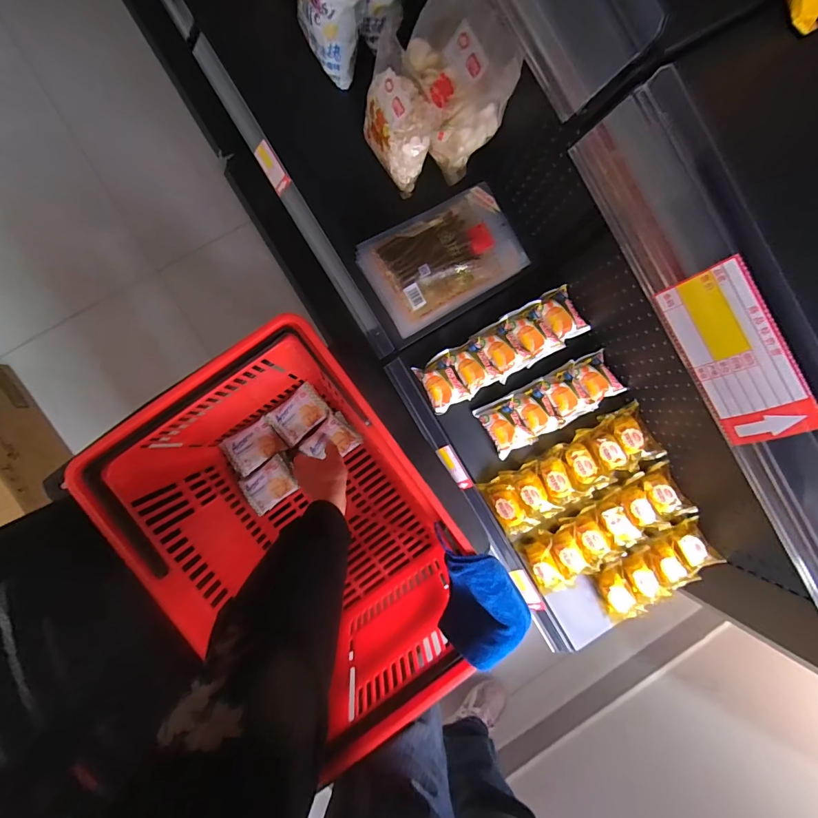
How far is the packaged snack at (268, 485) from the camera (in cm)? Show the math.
Edges: (247, 501), (290, 469)
Real span ≈ 9.0 cm
Apparent span = √((290 − 247)² + (501 − 469)²) = 54 px
Focal length ≈ 400 px
Distance from the camera = focal length × real span ÷ apparent span = 400 × 9.0 ÷ 54 = 66.7 cm
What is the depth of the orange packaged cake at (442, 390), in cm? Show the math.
Edges: (418, 368), (442, 414)
Real span ≈ 9.6 cm
Apparent span = √((442 − 418)² + (414 − 368)²) = 52 px
Distance from the camera = focal length × real span ÷ apparent span = 400 × 9.6 ÷ 52 = 73.8 cm
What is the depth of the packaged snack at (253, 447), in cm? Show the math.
Edges: (229, 463), (275, 432)
Real span ≈ 9.2 cm
Apparent span = √((275 − 229)² + (463 − 432)²) = 55 px
Distance from the camera = focal length × real span ÷ apparent span = 400 × 9.2 ÷ 55 = 66.9 cm
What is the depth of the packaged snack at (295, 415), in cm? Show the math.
Edges: (278, 435), (321, 397)
Real span ≈ 9.6 cm
Apparent span = √((321 − 278)² + (435 − 397)²) = 57 px
Distance from the camera = focal length × real span ÷ apparent span = 400 × 9.6 ÷ 57 = 67.4 cm
